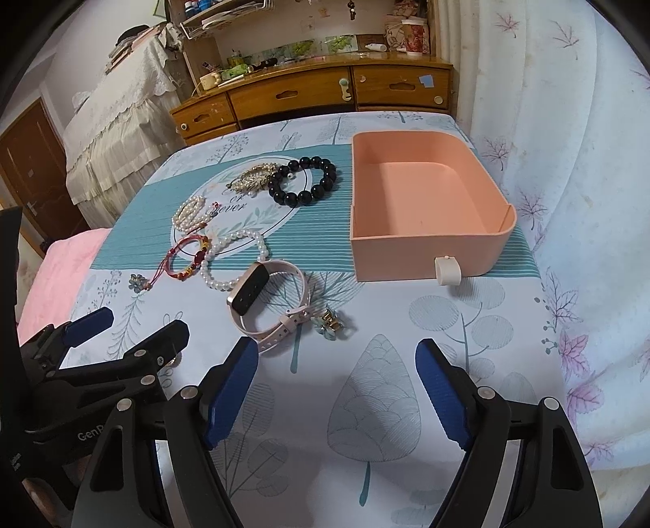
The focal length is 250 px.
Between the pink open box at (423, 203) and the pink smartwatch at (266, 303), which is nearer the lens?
the pink smartwatch
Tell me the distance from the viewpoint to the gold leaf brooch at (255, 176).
31.9 centimetres
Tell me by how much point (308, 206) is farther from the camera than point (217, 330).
6.8 centimetres
